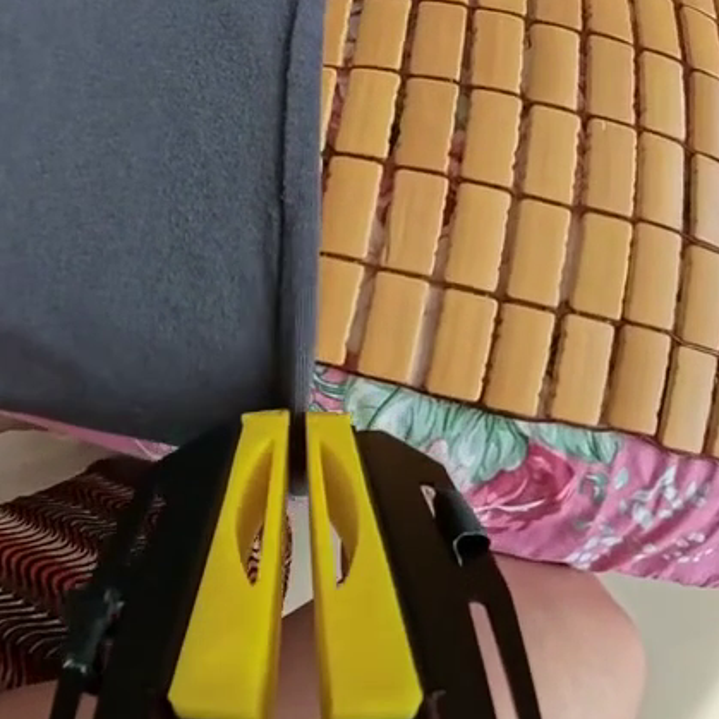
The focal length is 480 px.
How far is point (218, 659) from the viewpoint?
0.186 feet

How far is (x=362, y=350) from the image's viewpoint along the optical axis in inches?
6.94

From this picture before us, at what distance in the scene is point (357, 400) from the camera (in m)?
0.184

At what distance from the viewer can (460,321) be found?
0.175 m

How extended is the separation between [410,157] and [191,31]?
10.9 centimetres

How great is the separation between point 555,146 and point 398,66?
68mm

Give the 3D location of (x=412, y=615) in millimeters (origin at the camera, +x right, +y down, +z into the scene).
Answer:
(9, 39, 67)

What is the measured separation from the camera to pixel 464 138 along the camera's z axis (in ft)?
0.579

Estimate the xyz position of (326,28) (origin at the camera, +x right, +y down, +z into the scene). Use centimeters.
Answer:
(-1.0, -14.0, 17.9)

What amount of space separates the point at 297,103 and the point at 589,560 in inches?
9.01

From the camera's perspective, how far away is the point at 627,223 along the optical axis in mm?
168

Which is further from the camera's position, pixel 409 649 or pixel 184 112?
pixel 184 112

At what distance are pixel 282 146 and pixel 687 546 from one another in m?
0.240

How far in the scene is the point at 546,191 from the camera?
17.2cm

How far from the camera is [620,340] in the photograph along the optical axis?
172 mm

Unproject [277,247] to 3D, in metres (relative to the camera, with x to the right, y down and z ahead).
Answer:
(-0.030, -0.041, 0.173)

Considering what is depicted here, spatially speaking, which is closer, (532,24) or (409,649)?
(409,649)

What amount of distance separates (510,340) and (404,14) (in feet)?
0.461

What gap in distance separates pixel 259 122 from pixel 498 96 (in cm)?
9.3

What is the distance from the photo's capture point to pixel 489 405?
173 millimetres

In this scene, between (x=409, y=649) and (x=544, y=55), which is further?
(x=544, y=55)
